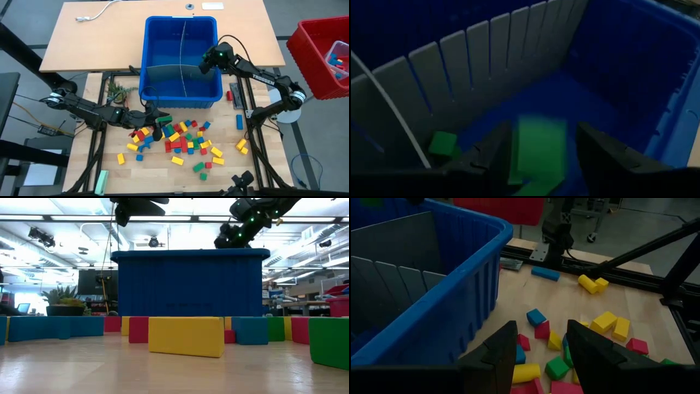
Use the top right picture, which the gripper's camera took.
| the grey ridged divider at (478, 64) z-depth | 24 cm |
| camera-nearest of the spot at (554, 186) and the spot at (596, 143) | The spot at (596, 143) |
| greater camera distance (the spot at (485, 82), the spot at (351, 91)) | The spot at (485, 82) |
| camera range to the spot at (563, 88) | 41 cm |
